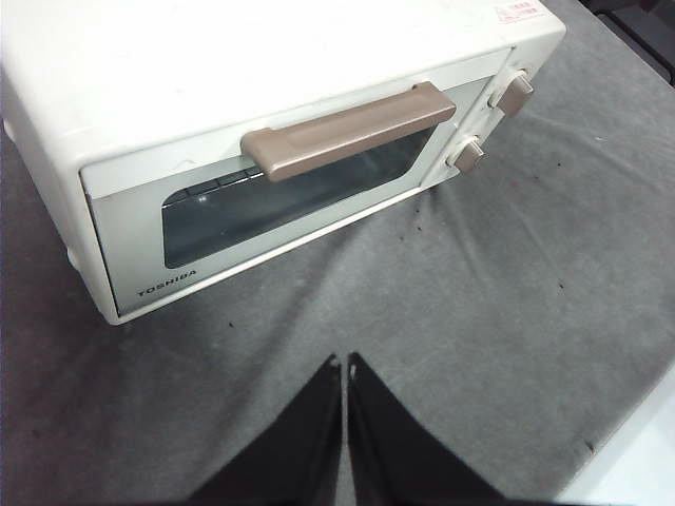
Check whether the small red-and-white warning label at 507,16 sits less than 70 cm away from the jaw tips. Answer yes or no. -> Yes.
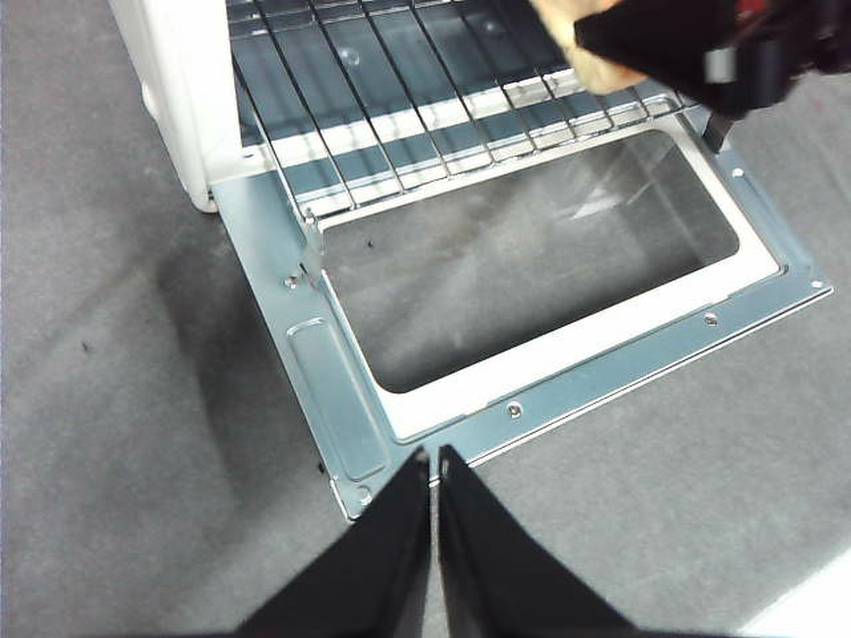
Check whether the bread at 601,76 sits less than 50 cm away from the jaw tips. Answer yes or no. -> Yes.
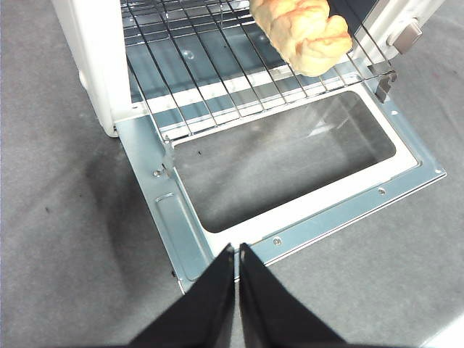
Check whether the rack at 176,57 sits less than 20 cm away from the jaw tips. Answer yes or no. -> No.
